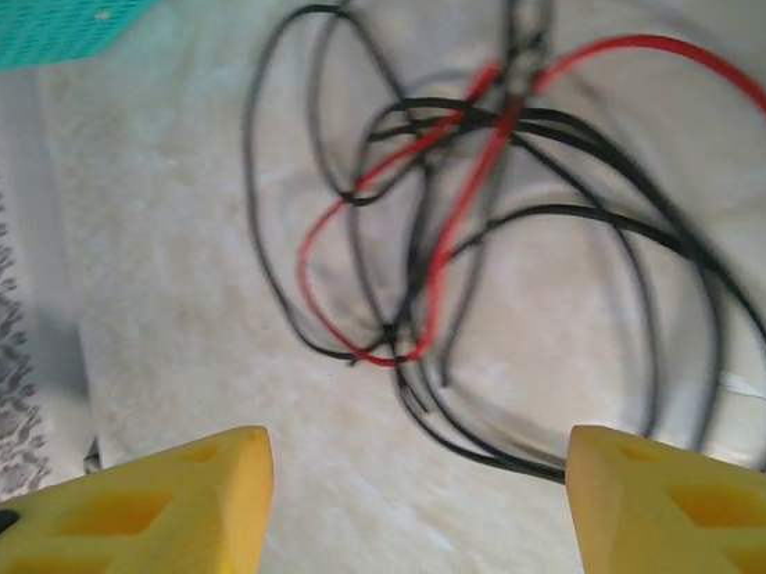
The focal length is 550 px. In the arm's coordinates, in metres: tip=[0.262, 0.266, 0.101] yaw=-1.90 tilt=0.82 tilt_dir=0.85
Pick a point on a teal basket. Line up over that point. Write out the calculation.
Teal basket: pixel (53, 4)
Going straight down, the gripper lands at: (639, 331)
Offset right in the picture ≈ -0.277 m
Offset up in the picture ≈ 0.127 m
Picture right, in the arm's axes = (cos(yaw), sin(yaw)) = (cos(-1.90), sin(-1.90)) = (-0.323, -0.946)
Picture up, in the arm's axes = (-sin(yaw), cos(yaw)) = (0.946, -0.323)
Move = offset right * picture right + offset up * picture up = -0.277 * (-0.323, -0.946) + 0.127 * (0.946, -0.323) = (0.210, 0.221) m
New position = tip + move = (0.262, 0.266) + (0.210, 0.221) = (0.472, 0.487) m
Distance to move = sqrt(0.210^2 + 0.221^2) = 0.305 m
Lined up before moving (within 0.02 m)? 0.305 >= 0.02, so no
